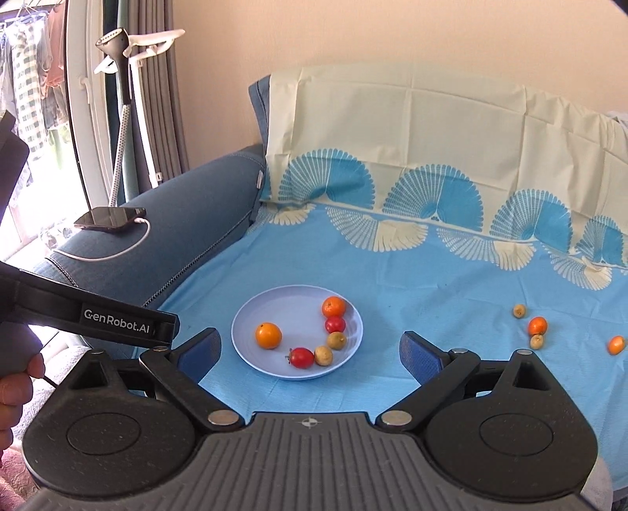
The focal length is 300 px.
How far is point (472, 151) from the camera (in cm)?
61.3
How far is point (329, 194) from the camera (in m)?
0.741
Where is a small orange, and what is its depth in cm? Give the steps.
Position in the image: (267, 334)
Edge pixels: (256, 329), (280, 342)
Span in the image = √((280 - 256)² + (342 - 329)²) = 27 px
Actual span ≈ 3.8 cm
Distance from the camera = focal length × actual span / span in the image = 300 × 3.8 / 27 = 42.2 cm
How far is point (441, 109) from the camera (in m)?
0.599
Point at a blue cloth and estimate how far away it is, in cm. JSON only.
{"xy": [426, 290], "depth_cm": 50.5}
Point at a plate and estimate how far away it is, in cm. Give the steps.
Position in the image: (293, 307)
Edge pixels: (231, 332), (362, 332)
Span in the image = 362 - 231 = 131 px
Actual span ≈ 18.9 cm
Distance from the camera = focal length × actual span / span in the image = 300 × 18.9 / 131 = 43.3 cm
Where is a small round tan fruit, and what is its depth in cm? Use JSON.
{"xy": [324, 357], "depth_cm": 37.3}
